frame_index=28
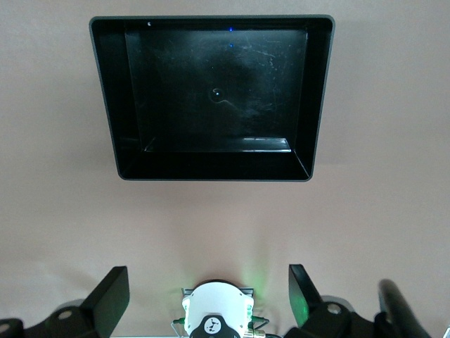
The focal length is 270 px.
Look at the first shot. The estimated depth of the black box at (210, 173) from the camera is nineteen inches.
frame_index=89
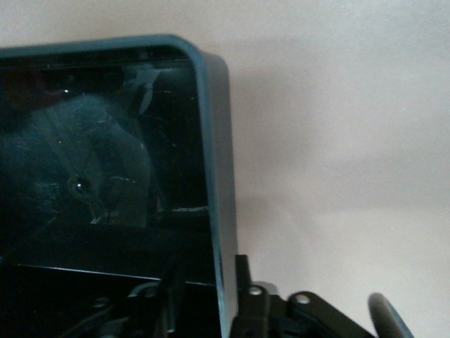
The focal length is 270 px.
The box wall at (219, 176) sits five inches from the camera.
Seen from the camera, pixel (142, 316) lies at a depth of four inches.
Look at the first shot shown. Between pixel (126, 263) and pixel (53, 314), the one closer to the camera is pixel (53, 314).
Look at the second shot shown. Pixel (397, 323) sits four inches from the camera.
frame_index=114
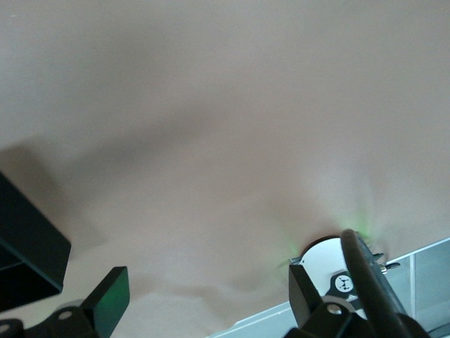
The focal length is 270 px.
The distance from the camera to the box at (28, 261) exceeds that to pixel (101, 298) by twelve inches.
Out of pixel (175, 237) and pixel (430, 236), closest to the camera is pixel (175, 237).
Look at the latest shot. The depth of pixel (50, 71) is fifteen inches.
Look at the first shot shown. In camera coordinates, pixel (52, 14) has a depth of seventeen inches.
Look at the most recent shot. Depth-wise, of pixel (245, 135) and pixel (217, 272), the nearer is pixel (245, 135).
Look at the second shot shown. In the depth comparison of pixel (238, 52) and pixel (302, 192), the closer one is pixel (238, 52).
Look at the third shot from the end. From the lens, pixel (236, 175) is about eighteen inches away.
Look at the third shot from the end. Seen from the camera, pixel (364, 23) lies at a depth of seventeen inches.
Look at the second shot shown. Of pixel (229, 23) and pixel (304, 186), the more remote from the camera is pixel (304, 186).
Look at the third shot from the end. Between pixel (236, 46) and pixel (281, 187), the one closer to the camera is pixel (236, 46).
